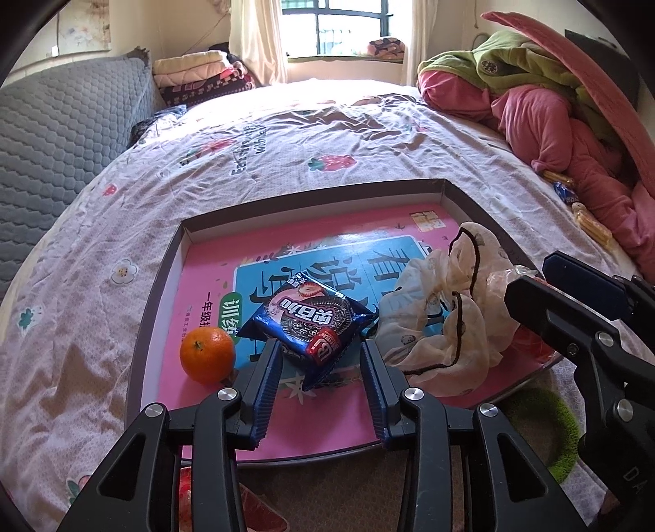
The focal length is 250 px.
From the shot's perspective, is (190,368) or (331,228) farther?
(331,228)

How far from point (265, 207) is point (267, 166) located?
0.147m

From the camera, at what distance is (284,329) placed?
13.9cm

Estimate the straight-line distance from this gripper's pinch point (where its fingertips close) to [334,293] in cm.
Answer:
3.9

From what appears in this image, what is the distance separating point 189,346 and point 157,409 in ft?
0.262

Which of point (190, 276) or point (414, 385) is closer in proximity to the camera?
point (414, 385)

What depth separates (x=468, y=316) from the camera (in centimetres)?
10.9

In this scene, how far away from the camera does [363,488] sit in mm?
100

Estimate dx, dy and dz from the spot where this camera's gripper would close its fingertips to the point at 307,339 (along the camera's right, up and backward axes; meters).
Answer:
(-0.009, 0.003, -0.004)

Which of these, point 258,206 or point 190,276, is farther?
point 258,206

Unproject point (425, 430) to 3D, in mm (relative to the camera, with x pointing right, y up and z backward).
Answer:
(30, -44, -60)

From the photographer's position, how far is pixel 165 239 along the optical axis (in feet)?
0.822

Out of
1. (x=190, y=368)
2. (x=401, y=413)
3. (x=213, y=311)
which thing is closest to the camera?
(x=401, y=413)

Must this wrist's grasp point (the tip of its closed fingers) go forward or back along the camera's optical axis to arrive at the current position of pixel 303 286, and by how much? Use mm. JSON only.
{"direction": "forward", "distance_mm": 33}

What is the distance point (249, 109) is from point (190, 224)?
2.112 feet

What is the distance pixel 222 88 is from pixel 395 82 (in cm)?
193.3

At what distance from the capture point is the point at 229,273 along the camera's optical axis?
215 millimetres

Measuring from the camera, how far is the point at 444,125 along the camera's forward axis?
0.472m

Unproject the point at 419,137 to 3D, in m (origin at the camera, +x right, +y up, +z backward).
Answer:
(0.187, 0.280, -0.412)

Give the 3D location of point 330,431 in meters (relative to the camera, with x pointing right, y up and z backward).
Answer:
(0.004, -0.084, -0.124)

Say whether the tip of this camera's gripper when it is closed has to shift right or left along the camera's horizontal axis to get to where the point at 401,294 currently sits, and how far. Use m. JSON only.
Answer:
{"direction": "right", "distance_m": 0.047}

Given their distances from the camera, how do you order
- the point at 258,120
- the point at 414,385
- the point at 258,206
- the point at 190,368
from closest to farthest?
the point at 414,385
the point at 190,368
the point at 258,206
the point at 258,120

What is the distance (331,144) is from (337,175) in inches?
4.68

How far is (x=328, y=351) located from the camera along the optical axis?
134mm

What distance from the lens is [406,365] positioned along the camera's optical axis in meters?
0.120

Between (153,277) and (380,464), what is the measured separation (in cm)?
25.2

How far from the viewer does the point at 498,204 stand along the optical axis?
10.29 inches
